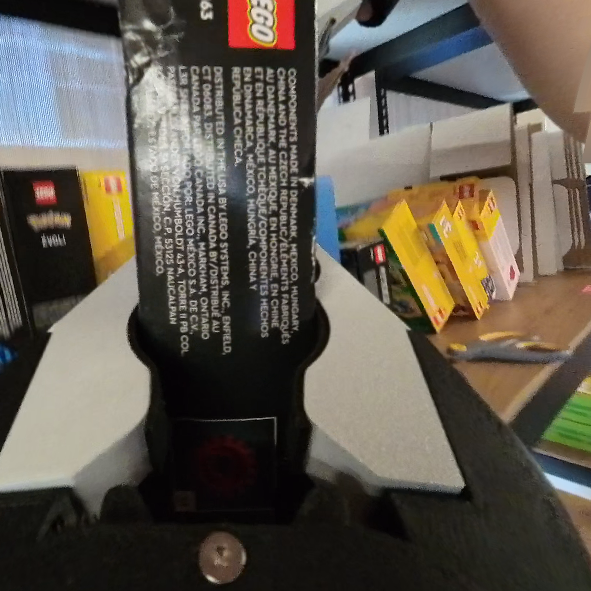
[request] Estimate the true distance between the spot at 83,281 and the spot at 225,197.
[reply] 37.6 centimetres
[request] How far away from the viewer does the spot at 83,281 sit?
[reply] 39.7 centimetres
[request] From the camera, how far is the spot at 564,219?
[reply] 82.2 centimetres
[request] I'd like the distance from the camera to the spot at 191,399.
[reply] 9.6 centimetres
[request] What is the distance between the camera and the spot at 225,197?
[reply] 8.8 centimetres
[request] How far is the spot at 201,374 from where the picture was taken?
[reply] 9.5 centimetres
[request] From where this photo was taken, how far away is the spot at 196,103?
[reply] 8.2 centimetres
[request] depth of the spot at 446,468
[reply] 7.0 centimetres
